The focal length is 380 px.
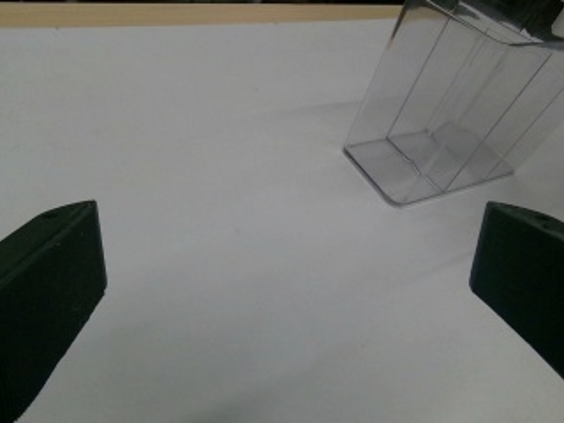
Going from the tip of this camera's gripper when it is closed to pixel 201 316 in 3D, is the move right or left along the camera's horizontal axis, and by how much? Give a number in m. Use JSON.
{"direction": "left", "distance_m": 0.038}

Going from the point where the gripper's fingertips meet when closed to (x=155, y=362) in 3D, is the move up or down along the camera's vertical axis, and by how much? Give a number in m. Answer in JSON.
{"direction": "down", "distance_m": 0.050}

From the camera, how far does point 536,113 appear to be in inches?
8.84

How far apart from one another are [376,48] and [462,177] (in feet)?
0.675

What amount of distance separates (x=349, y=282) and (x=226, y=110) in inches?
5.77

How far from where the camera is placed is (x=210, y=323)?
0.158 m

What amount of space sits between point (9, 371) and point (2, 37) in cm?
29.7

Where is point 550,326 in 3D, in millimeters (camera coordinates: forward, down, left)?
(76, 22, -52)

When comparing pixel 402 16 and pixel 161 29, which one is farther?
pixel 161 29

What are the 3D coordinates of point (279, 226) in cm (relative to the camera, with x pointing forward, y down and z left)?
(20.3, 0.8, 0.2)

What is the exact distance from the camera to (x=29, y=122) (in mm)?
211

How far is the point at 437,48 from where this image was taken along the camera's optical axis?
0.185 metres

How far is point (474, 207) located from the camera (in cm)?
25.3

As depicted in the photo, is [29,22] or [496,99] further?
[29,22]

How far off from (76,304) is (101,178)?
13.5cm

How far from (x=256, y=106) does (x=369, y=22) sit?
251mm

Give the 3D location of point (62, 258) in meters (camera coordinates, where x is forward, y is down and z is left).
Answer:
(0.071, 0.009, 0.042)

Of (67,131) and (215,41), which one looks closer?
(67,131)

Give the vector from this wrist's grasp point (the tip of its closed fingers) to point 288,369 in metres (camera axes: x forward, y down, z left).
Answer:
(0.039, 0.055, 0.001)

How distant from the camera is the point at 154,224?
0.185 metres

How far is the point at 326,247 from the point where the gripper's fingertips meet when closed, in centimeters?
9.0

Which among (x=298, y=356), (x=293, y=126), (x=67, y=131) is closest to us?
(x=298, y=356)

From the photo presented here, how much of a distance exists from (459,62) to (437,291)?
11.1 centimetres

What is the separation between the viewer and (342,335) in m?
0.169

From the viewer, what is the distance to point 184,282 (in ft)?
0.550

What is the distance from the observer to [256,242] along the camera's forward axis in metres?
0.192

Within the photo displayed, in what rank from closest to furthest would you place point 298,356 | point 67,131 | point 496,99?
point 298,356 → point 496,99 → point 67,131
